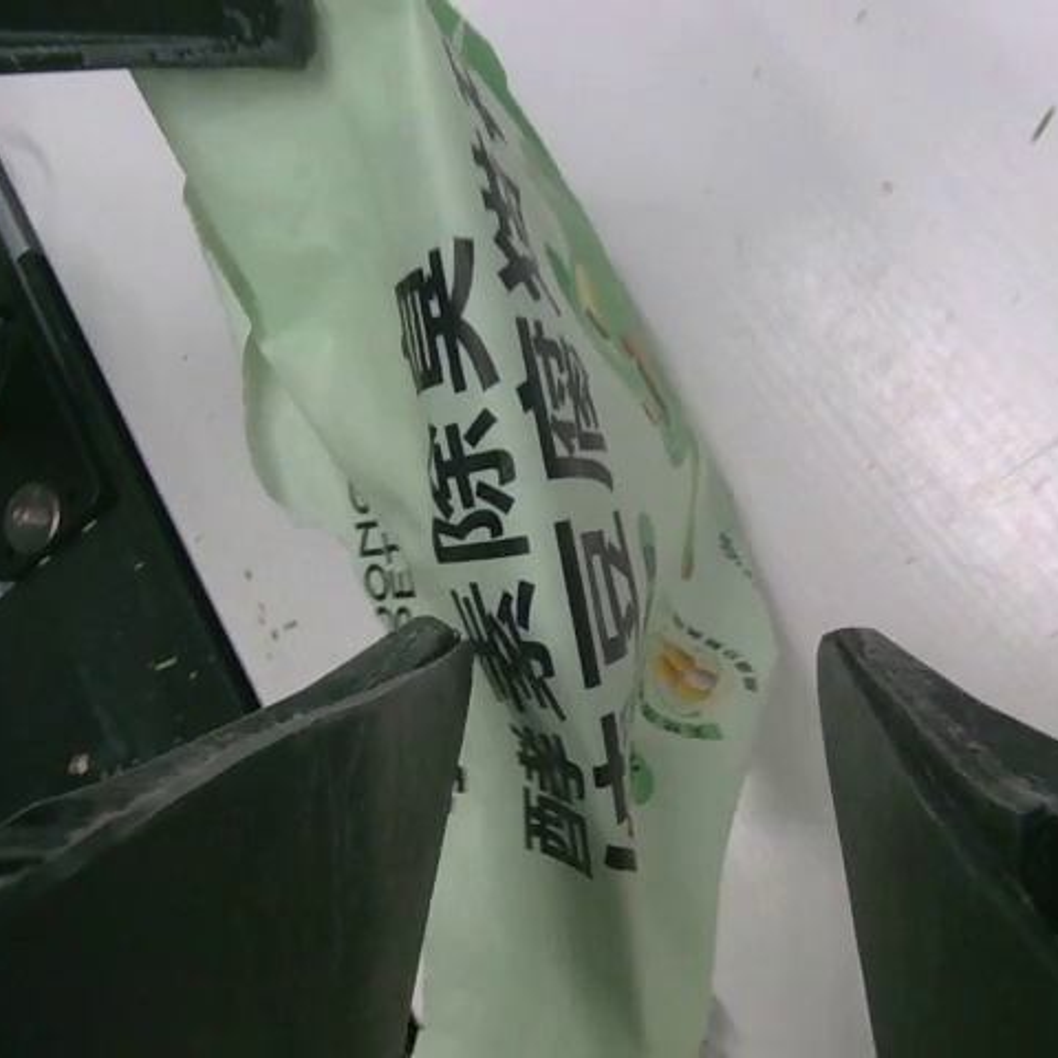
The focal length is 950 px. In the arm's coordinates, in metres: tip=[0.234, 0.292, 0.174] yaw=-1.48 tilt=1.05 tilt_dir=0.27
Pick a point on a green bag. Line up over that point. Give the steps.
Green bag: pixel (472, 435)
Where the gripper would land: (642, 641)
Offset right in the image ~ -0.022 m
Offset up in the image ~ 0.031 m
Image right, in the arm's axes = (cos(yaw), sin(yaw)) = (cos(-1.48), sin(-1.48)) = (0.091, -0.996)
Image up, in the arm's axes = (-sin(yaw), cos(yaw)) = (0.996, 0.091)
Move = offset right * image right + offset up * image up = -0.022 * (0.091, -0.996) + 0.031 * (0.996, 0.091) = (0.029, 0.025) m
New position = tip + move = (0.234, 0.292) + (0.029, 0.025) = (0.263, 0.317) m
Length of the move = sqrt(0.029**2 + 0.025**2) = 0.038 m
Lined up before the move (within 0.02 m)? 0.038 >= 0.02, so no
